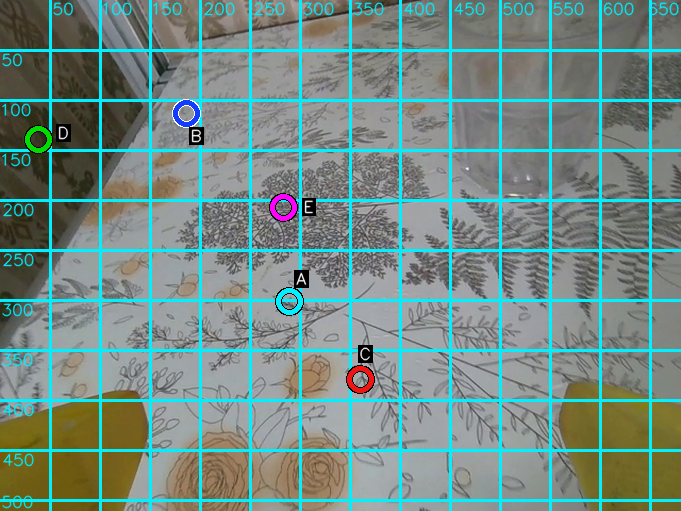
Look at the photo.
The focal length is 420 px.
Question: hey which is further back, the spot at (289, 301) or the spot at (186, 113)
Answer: spot at (186, 113)

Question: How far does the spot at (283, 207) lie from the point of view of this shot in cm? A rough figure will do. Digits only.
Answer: 26

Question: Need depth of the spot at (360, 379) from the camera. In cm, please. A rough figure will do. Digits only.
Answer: 18

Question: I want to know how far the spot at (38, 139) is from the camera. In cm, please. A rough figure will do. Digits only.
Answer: 36

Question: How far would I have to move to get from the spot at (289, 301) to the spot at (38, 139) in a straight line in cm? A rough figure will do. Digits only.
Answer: 30

